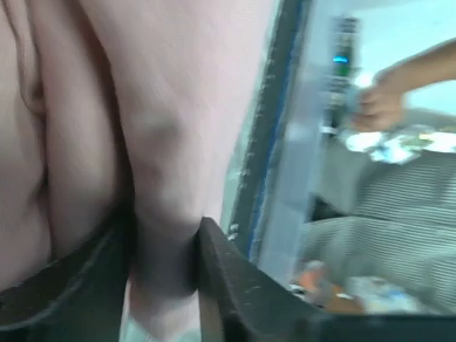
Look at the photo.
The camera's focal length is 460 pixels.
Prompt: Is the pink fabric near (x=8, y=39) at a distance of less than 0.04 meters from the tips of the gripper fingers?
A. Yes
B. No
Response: B

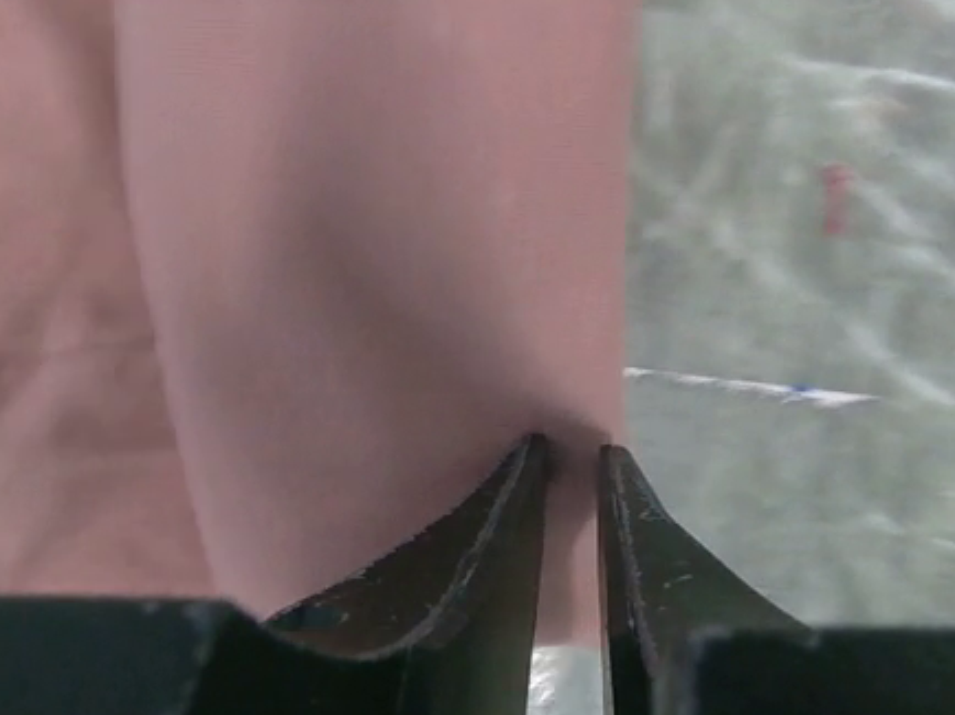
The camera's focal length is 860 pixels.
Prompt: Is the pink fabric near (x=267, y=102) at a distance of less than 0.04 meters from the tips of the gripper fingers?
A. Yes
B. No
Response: B

